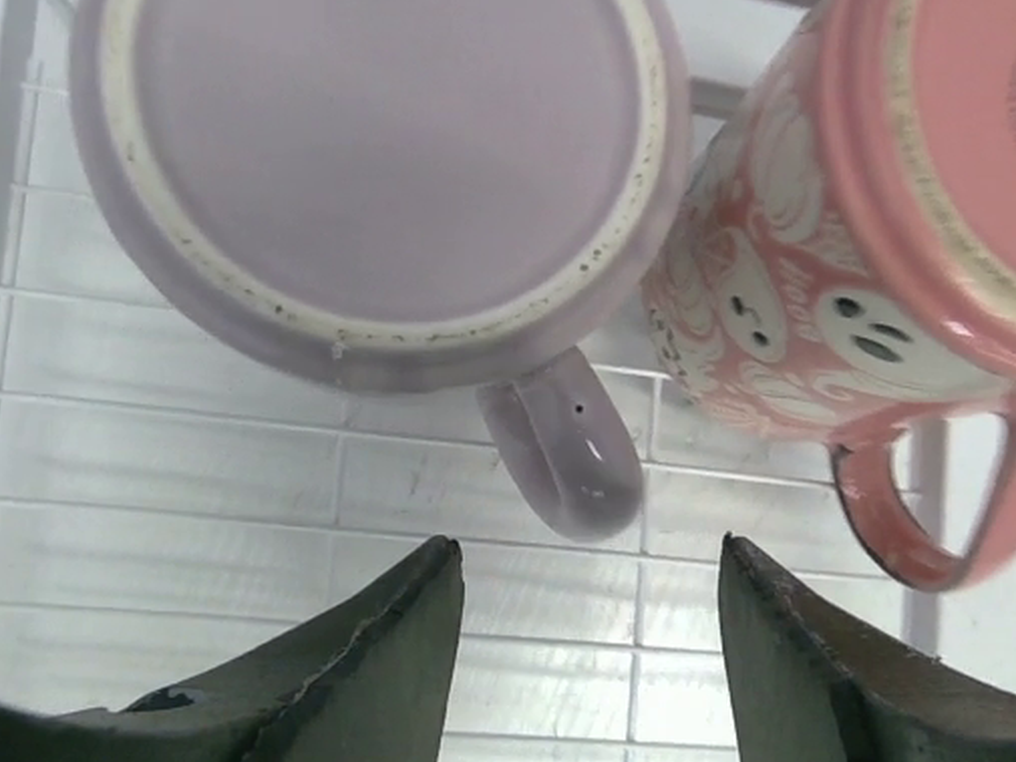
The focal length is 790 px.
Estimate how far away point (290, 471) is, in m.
0.246
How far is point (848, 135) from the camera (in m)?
0.116
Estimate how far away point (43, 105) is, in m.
0.238
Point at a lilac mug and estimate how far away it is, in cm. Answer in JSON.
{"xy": [373, 149], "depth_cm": 13.0}
